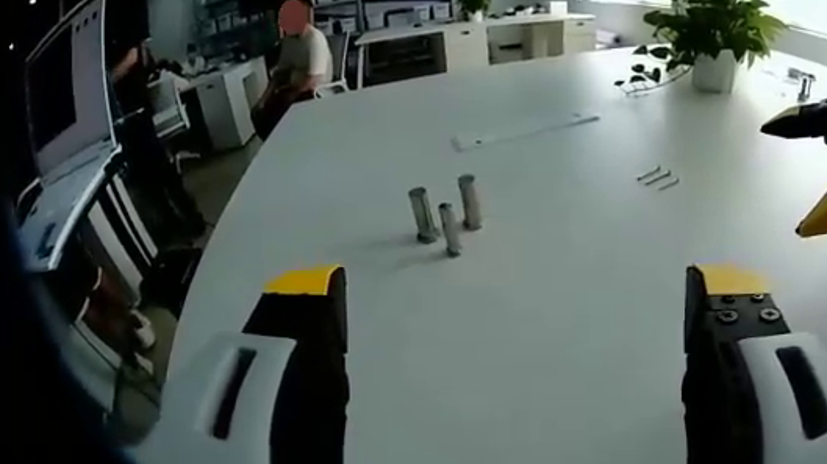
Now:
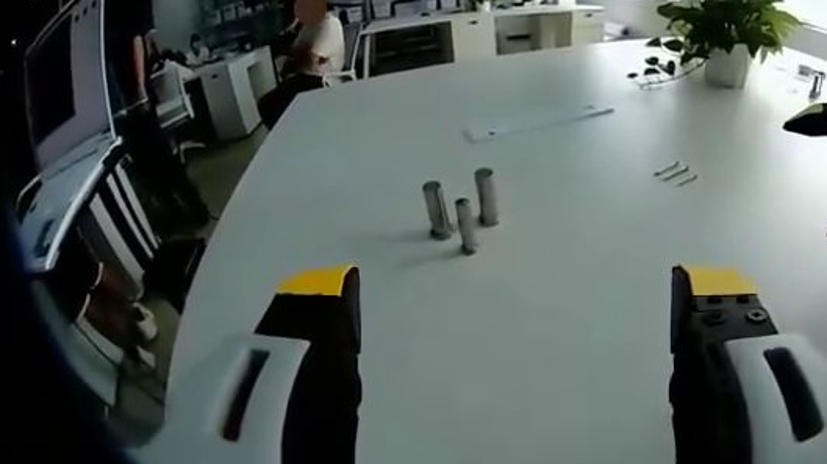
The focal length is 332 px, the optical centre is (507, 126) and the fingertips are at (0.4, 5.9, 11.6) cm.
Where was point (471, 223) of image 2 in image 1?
[455, 227]
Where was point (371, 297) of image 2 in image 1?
[361, 302]
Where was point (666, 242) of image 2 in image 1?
[652, 246]
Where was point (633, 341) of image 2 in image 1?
[625, 343]
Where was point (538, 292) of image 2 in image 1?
[520, 293]
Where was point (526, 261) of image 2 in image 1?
[508, 263]
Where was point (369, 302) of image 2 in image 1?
[359, 307]
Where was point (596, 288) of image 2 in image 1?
[579, 289]
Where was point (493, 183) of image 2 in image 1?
[475, 189]
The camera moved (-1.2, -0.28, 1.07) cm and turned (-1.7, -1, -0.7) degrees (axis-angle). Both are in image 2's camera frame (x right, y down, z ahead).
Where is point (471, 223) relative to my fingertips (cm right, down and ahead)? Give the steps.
Same point in image 1: (455, 227)
Lens distortion: too large to triangulate
Depth by eye ≈ 31.4 cm
Right of the camera ≈ -3.6 cm
Down from the camera ≈ 9.5 cm
From the fingertips = (right, down, depth) - fingertips = (-3.6, 9.5, 31.4) - (0.4, 5.9, 11.6) = (-4.0, 3.6, 19.8) cm
Between the fingers? no
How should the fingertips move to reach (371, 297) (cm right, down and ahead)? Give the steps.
Same point in image 1: (361, 302)
Lens distortion: too large to triangulate
Depth by eye ≈ 26.3 cm
Right of the camera ≈ -12.8 cm
Down from the camera ≈ 16.2 cm
From the fingertips = (right, down, depth) - fingertips = (-12.8, 16.2, 26.3) - (0.4, 5.9, 11.6) = (-13.2, 10.3, 14.7) cm
Between the fingers? no
